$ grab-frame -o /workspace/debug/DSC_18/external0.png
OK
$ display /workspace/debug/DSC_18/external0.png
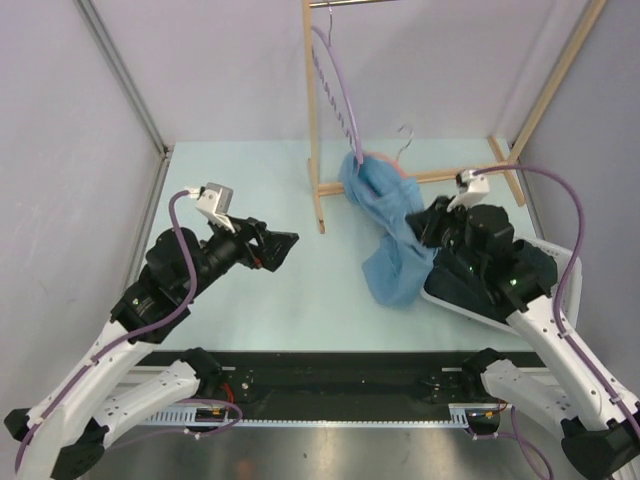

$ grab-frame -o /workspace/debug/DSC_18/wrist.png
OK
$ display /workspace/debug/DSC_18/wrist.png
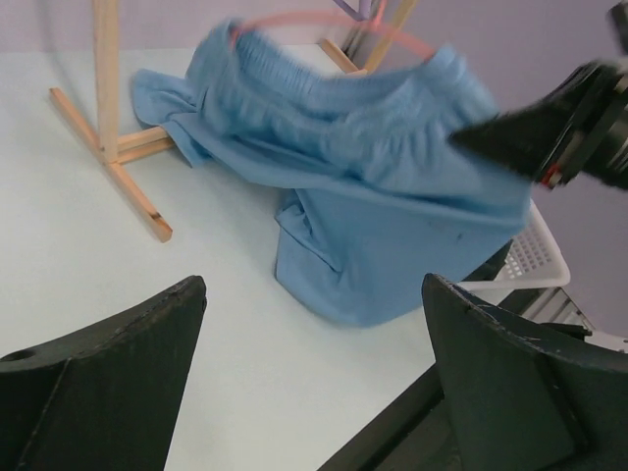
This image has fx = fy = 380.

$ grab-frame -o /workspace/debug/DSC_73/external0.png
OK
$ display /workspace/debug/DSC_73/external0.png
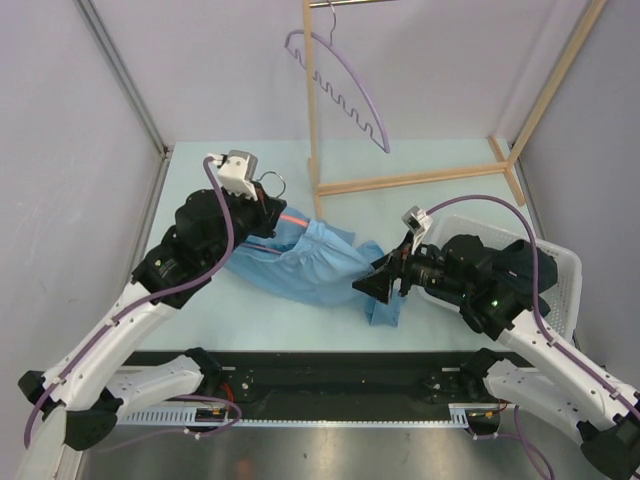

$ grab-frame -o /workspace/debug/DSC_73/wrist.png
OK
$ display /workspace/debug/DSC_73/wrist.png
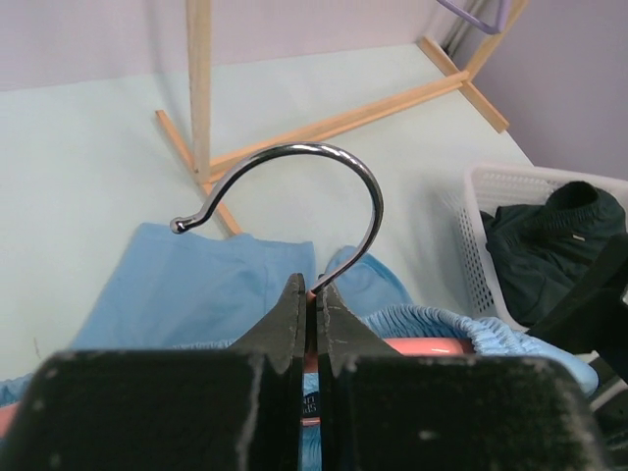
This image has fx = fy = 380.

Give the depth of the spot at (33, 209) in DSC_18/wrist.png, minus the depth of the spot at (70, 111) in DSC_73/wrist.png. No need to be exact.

-0.11 meters.

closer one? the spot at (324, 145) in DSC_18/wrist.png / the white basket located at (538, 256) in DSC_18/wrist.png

The spot at (324, 145) in DSC_18/wrist.png.

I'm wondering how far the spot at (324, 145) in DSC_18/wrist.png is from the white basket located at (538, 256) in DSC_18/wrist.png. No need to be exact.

0.49 meters.

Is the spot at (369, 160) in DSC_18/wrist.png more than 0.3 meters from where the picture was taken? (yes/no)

Yes.

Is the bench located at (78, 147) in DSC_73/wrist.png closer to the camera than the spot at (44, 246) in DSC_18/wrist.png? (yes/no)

No.

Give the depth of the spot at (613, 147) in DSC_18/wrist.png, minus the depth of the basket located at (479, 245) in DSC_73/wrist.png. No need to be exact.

-0.21 meters.

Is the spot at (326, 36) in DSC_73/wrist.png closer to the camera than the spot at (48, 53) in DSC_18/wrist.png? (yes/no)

No.

